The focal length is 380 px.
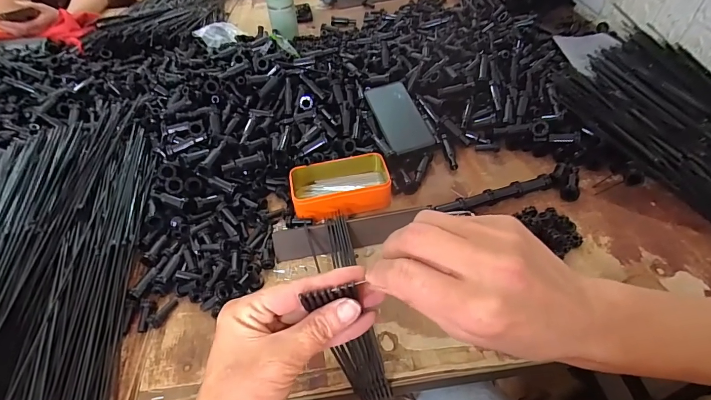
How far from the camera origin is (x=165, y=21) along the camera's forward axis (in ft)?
2.814

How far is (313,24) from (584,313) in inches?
38.37

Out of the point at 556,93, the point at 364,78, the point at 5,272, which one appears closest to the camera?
the point at 5,272

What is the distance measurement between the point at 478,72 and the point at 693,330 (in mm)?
556

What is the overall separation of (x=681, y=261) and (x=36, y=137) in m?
0.973

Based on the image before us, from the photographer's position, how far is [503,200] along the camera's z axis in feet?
1.836

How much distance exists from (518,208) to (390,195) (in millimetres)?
183

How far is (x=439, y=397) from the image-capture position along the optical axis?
0.458 metres

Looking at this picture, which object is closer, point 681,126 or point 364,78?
point 681,126

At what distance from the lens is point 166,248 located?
527mm

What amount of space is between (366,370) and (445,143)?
37.8 cm

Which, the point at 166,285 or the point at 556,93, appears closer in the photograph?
the point at 166,285

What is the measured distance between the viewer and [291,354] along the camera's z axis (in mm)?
226

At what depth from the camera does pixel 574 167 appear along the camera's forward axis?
57.7 centimetres

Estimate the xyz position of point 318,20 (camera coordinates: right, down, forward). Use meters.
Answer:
(-0.098, -0.478, 1.005)

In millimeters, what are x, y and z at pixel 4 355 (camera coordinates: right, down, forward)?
(-382, 169, 411)

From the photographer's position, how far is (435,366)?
41.5 centimetres

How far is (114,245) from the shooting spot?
49.8 centimetres

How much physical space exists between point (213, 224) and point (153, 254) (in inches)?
3.41

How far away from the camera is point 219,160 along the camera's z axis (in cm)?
58.0

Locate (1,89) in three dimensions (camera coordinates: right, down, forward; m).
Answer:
(-0.698, -0.217, 0.745)

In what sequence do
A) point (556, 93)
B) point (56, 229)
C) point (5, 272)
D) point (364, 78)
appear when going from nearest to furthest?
point (5, 272) < point (56, 229) < point (556, 93) < point (364, 78)
